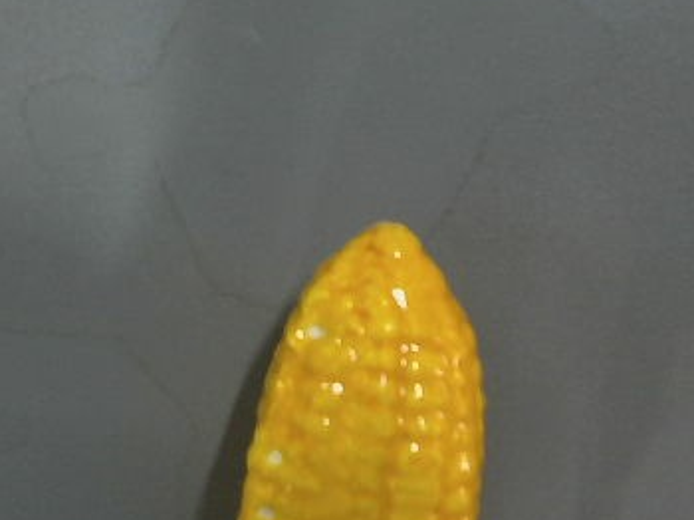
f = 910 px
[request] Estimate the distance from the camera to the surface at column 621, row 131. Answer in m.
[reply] roughly 0.174 meters
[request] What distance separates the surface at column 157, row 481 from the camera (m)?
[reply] roughly 0.179 meters
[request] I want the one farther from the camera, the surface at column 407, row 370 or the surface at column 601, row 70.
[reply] the surface at column 601, row 70
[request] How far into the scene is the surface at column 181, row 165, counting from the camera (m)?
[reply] roughly 0.168 meters
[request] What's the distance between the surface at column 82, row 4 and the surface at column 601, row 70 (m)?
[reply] roughly 0.097 meters
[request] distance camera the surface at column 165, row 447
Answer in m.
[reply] roughly 0.178 meters
